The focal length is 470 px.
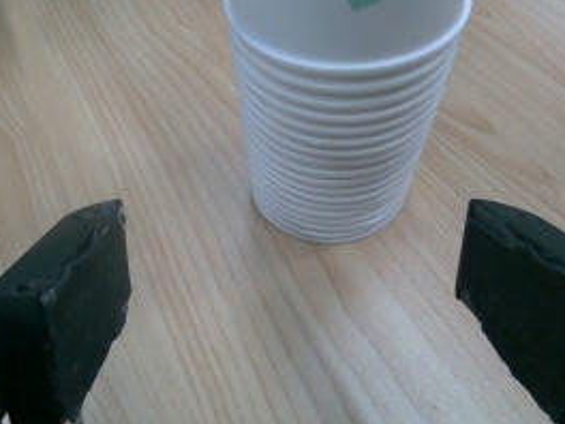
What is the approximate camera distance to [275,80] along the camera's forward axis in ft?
0.437

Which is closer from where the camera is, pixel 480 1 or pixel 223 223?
pixel 223 223

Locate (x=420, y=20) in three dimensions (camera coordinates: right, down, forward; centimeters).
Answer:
(3.4, -4.8, 11.7)

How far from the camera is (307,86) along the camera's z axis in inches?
5.11

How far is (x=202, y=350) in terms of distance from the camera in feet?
0.585

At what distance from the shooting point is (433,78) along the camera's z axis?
137mm

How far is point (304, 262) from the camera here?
0.646ft

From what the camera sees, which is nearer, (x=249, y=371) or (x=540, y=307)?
(x=540, y=307)

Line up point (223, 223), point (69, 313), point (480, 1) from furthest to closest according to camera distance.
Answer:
point (480, 1) → point (223, 223) → point (69, 313)

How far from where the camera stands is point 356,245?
0.201m

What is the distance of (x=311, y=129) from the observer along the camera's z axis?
0.470 ft

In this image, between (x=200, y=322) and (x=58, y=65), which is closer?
(x=200, y=322)

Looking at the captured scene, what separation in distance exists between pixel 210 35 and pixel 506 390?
0.777 ft

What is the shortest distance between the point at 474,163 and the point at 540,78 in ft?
0.237

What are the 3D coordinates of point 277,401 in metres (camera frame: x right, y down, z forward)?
(-0.002, 0.068, 0.168)

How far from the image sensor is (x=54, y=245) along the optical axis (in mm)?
75

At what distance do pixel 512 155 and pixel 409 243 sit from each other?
7.1 centimetres

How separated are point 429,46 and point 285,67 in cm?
3.8

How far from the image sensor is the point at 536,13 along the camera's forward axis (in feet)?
0.913

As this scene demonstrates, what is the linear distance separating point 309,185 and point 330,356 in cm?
6.5

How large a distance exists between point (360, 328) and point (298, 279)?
0.031m

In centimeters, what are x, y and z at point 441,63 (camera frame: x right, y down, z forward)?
(4.5, -4.2, 13.4)

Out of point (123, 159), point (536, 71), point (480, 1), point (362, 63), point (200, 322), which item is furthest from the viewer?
point (480, 1)
